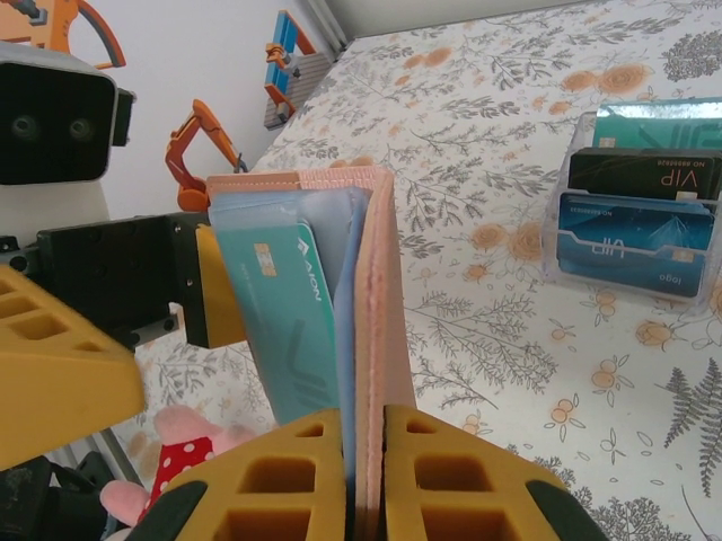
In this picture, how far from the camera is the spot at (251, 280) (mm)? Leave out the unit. 149
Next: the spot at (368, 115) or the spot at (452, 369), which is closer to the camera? spot at (452, 369)
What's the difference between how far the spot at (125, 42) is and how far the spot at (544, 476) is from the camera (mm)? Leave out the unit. 559
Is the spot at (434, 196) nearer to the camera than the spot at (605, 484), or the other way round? spot at (605, 484)
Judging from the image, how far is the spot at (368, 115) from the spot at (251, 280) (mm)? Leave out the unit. 523
